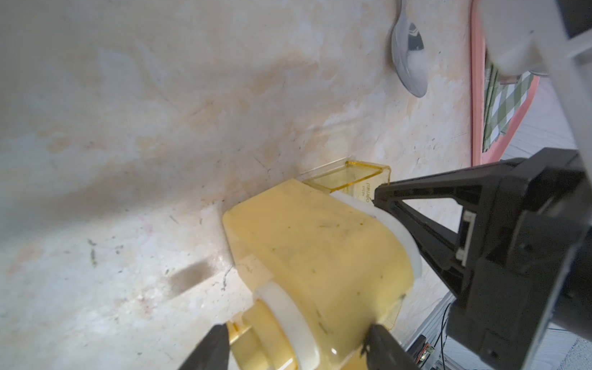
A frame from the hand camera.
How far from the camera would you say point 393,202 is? 15.4 cm.
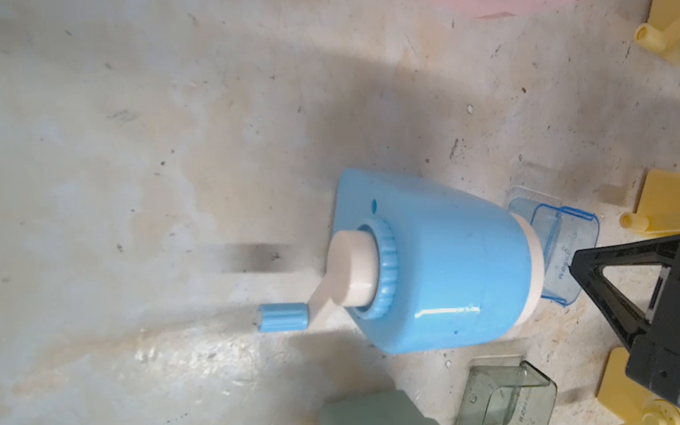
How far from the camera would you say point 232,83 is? 18.7 cm.
